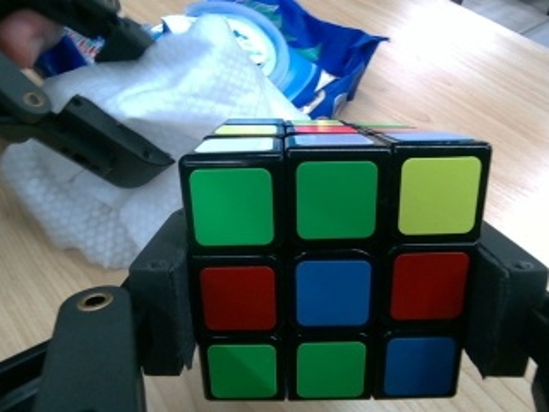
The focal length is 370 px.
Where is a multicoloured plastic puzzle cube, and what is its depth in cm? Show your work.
Pixel: (335, 265)
Edges: (189, 260), (472, 260)
Apparent size = 472 - 189 = 283 px
Real size ≈ 5.7 cm
Depth = focal length * real size / apparent size = 370 * 5.7 / 283 = 7.5 cm
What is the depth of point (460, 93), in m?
0.300
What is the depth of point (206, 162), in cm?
6.8
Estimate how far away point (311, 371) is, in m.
0.081
